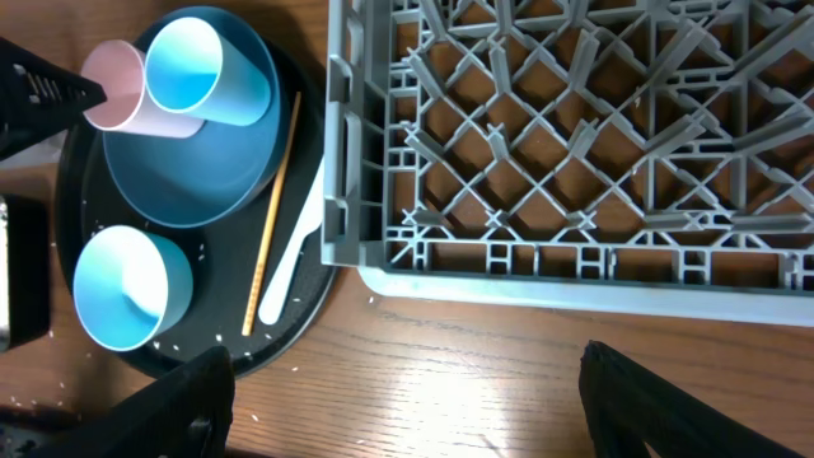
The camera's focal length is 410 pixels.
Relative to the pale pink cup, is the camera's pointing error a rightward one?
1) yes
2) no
1
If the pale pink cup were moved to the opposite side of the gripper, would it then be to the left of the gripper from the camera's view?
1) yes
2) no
2
